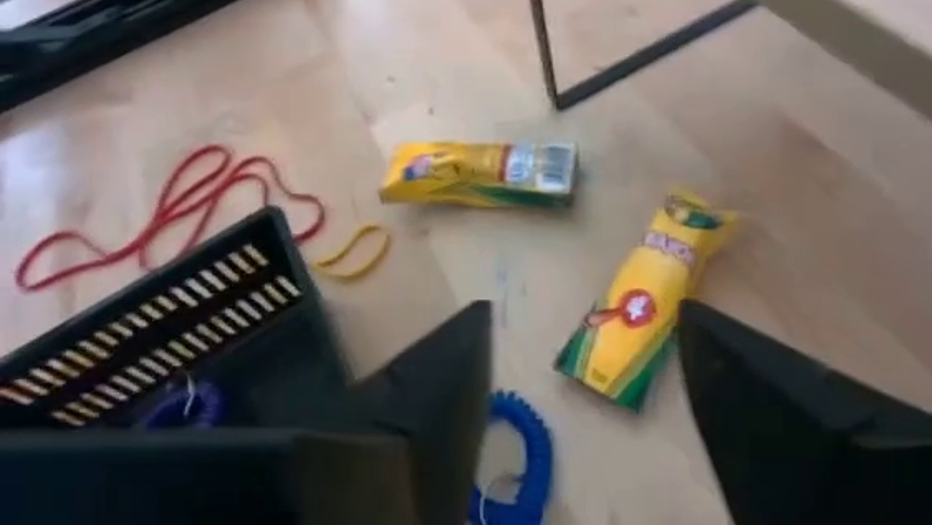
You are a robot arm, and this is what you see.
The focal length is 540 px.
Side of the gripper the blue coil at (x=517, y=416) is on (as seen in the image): left
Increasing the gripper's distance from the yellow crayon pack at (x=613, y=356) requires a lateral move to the left.
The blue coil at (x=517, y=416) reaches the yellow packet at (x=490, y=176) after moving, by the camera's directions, 14 mm left, 99 mm up and 44 mm forward.
